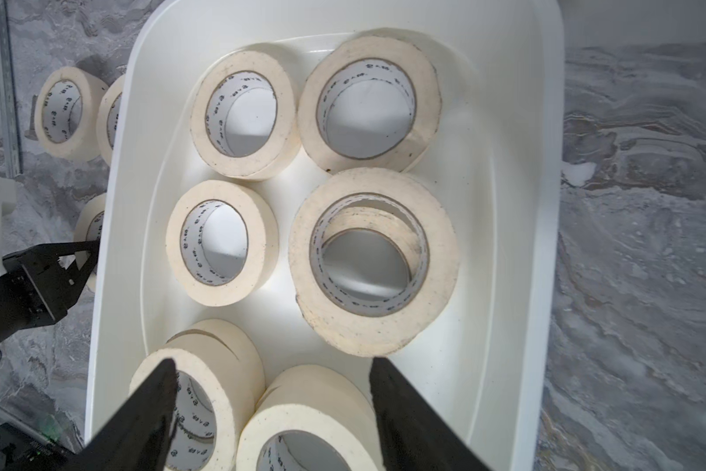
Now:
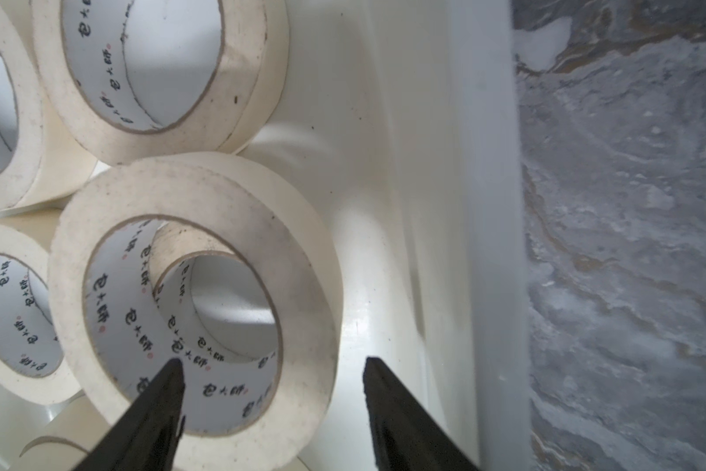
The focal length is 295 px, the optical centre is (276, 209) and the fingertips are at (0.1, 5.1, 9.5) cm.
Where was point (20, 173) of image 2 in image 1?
[259, 159]
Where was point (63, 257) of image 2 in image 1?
[312, 203]
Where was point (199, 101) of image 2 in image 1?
[389, 150]
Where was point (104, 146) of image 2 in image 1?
[323, 158]
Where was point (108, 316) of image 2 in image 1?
[315, 243]
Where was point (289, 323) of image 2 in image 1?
[436, 255]
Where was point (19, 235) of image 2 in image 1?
[241, 193]
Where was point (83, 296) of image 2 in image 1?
[314, 225]
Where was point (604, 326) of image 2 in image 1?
[601, 346]
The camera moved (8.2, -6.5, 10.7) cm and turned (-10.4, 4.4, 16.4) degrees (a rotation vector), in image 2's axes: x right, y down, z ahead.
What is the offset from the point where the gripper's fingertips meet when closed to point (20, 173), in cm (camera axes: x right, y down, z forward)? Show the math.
Match in image 1: (259, 159)
Lens distortion: small
With the camera's turn undone = (259, 159) rotated by (10.4, -4.4, -16.4) degrees = (213, 112)
Disparity in x = 213 − 20 = 193 px
Pixels from centre = 213 − 276 = -63 px
Depth = (focal length × move right − pixels from centre × move ahead) / disparity = (295 × 8.2 − (-63) × 10.7) / 193 = (2419 − (-674.1)) / 193 = 3093.1 / 193 = 16.0 cm
Right of the camera ≈ -13.9 cm
Down from the camera ≈ -1.8 cm
Offset = (right, down, depth) − fingertips = (-13.9, -1.8, 16.0) − (0.1, 5.1, 9.5) = (-14.0, -6.9, 6.5) cm
Would closing now pinch that exact spot? no
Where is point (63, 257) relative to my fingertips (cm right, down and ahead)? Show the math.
Match in image 1: (312, 203)
Lens distortion: small
With the camera's turn undone = (312, 203) rotated by (10.4, -4.4, -16.4) degrees = (279, 143)
Disparity in x = 279 − 63 = 216 px
Pixels from centre = 279 − 276 = 3 px
Depth = (focal length × move right − pixels from centre × move ahead) / disparity = (295 × 8.2 − 3 × 10.7) / 216 = (2419 − 32.1) / 216 = 2386.9 / 216 = 11.1 cm
Right of the camera = (x − centre x) × depth / focal length = (63 − 276) × 11.1 / 295 = -8.0 cm
Down from the camera = (y − centre y) × depth / focal length = (257 − 209) × 11.1 / 295 = 1.8 cm
Offset = (right, down, depth) − fingertips = (-8.0, 1.8, 11.1) − (0.1, 5.1, 9.5) = (-8.1, -3.3, 1.6) cm
Would closing now pinch that exact spot? no
